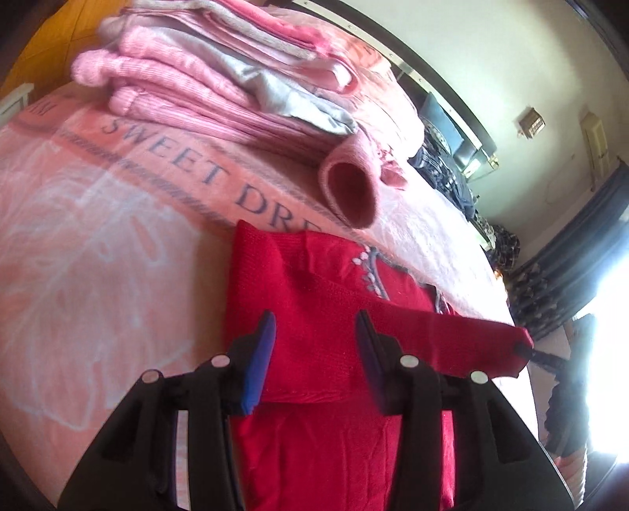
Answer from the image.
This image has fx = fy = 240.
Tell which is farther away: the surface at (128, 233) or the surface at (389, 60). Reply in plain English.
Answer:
The surface at (389, 60) is further.
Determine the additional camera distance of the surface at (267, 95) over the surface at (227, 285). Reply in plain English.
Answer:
55 millimetres farther.
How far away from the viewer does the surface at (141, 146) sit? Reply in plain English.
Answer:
About 194 millimetres from the camera.
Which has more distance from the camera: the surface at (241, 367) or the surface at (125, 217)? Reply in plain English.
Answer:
The more distant is the surface at (125, 217).
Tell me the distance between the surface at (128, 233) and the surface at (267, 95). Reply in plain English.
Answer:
Somewhere around 222 millimetres.
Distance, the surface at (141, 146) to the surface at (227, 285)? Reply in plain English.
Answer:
Just about 190 millimetres.
